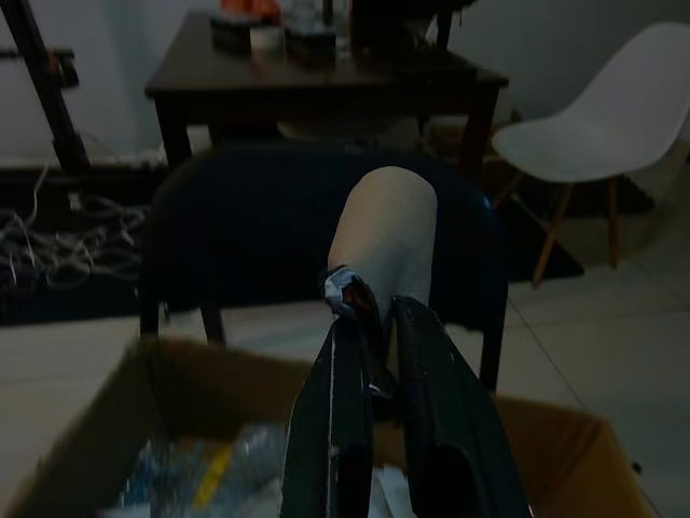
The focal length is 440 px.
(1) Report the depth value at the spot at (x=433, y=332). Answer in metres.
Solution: 0.087 metres
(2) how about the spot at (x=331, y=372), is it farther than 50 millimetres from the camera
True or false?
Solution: true
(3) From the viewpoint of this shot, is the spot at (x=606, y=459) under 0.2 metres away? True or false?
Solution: false
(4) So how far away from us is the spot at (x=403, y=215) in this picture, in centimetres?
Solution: 12.9 centimetres
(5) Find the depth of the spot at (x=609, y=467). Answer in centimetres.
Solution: 38.2 centimetres
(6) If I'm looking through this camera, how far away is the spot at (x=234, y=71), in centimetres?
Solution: 88.3 centimetres
